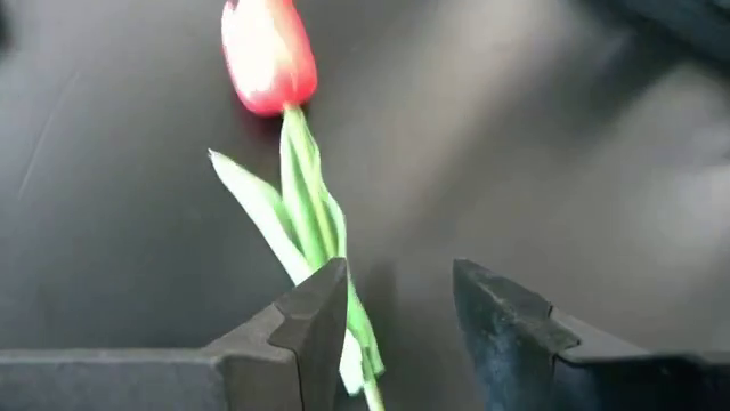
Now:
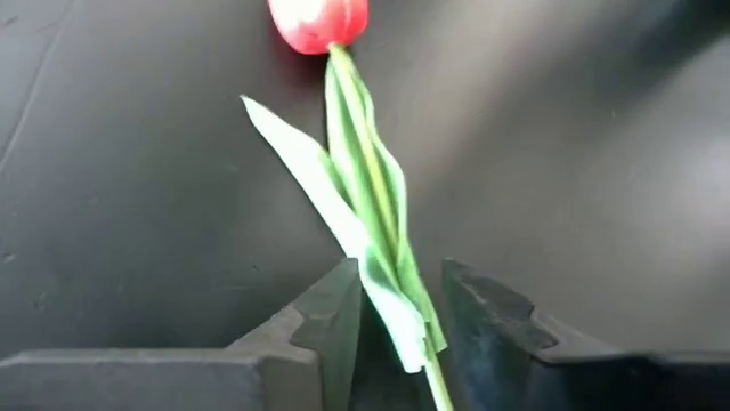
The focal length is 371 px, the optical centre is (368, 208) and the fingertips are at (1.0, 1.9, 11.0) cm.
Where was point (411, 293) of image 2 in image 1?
[351, 322]
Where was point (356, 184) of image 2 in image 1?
[304, 227]
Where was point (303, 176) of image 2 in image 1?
[261, 221]
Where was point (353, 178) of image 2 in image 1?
[301, 221]
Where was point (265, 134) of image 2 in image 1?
[228, 185]
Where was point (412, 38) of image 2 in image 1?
[366, 94]
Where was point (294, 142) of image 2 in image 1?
[255, 194]
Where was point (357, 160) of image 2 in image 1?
[306, 204]
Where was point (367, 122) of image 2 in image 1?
[314, 169]
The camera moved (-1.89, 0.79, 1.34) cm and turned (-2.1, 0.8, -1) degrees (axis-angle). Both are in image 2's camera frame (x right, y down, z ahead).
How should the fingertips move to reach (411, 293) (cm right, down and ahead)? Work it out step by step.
Match in image 1: (351, 322)
Lens distortion: small
Corrected for the turn = (351, 322) rotated by (2.1, -0.8, 1) degrees = (344, 307)
Parallax in x = 344 − 411 = -67 px
Pixels from centre = 344 − 368 = -24 px
Depth = (focal length × move right − pixels from centre × move ahead) / parallax = (371 × (-1.89) − (-24) × 1.34) / (-67) = (-701.19 − (-32.16)) / (-67) = -669.03 / (-67) = 10.0 cm
Right of the camera = (x − centre x) × depth / focal length = (411 − 368) × 10.0 / 371 = 1.2 cm
Down from the camera = (y − centre y) × depth / focal length = (293 − 208) × 10.0 / 371 = 2.3 cm
From the fingertips = (right, down, depth) − fingertips = (1.2, 2.3, 10.0) − (1.0, 1.9, 11.0) = (0.2, 0.4, -1.0) cm
Would the fingertips close on that exact spot? yes
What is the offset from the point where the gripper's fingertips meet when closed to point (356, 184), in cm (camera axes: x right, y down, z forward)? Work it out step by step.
Match in image 1: (304, 227)
Lens distortion: small
Corrected for the turn = (304, 227) rotated by (2.1, -0.8, 1) degrees = (299, 212)
Parallax in x = 299 − 356 = -57 px
Pixels from centre = 299 − 368 = -69 px
Depth = (focal length × move right − pixels from centre × move ahead) / parallax = (371 × (-1.89) − (-69) × 1.34) / (-57) = (-701.19 − (-92.46)) / (-57) = -608.73 / (-57) = 10.7 cm
Right of the camera = (x − centre x) × depth / focal length = (356 − 368) × 10.7 / 371 = -0.3 cm
Down from the camera = (y − centre y) × depth / focal length = (184 − 208) × 10.7 / 371 = -0.7 cm
From the fingertips = (right, down, depth) − fingertips = (-0.3, -0.7, 10.7) − (1.0, 1.9, 11.0) = (-1.3, -2.6, -0.3) cm
Would the fingertips close on that exact spot? no
